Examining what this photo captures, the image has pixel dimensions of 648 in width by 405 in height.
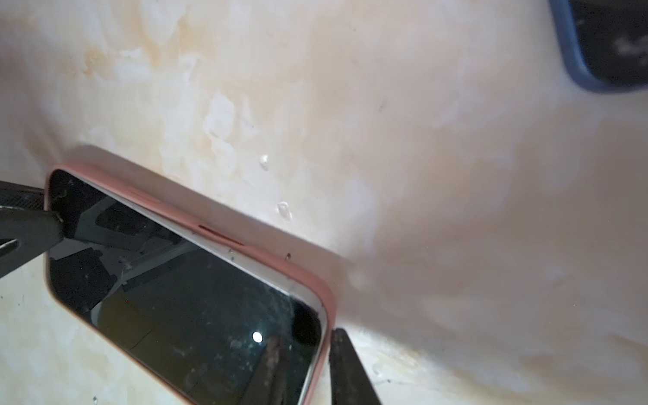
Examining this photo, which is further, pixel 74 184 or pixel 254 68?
pixel 74 184

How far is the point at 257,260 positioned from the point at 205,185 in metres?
0.038

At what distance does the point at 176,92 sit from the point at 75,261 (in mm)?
95

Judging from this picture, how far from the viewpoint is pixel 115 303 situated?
13.5 cm

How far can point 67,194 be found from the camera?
5.09 inches

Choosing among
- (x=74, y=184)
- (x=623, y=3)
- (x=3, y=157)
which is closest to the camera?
(x=623, y=3)

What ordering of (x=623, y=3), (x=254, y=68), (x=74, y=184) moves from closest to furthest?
(x=623, y=3) → (x=254, y=68) → (x=74, y=184)

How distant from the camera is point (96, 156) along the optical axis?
13.6 cm

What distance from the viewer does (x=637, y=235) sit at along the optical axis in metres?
0.086

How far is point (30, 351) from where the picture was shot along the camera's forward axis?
17.9cm

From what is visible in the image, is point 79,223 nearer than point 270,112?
No

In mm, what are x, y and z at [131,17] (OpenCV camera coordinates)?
(-84, -76, 116)

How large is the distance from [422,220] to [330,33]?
0.067 metres

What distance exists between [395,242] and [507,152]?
4.3cm

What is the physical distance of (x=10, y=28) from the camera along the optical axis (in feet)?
0.448

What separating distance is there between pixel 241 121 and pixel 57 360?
187 mm

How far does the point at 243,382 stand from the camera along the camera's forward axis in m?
0.122

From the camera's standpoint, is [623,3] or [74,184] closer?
[623,3]

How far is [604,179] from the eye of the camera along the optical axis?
86 millimetres

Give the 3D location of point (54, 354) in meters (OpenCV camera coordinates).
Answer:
(-0.164, 0.086, 0.172)

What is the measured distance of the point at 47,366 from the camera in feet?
0.580

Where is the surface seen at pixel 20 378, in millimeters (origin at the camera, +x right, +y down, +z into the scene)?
(-202, 109, 188)

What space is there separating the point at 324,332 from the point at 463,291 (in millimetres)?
48
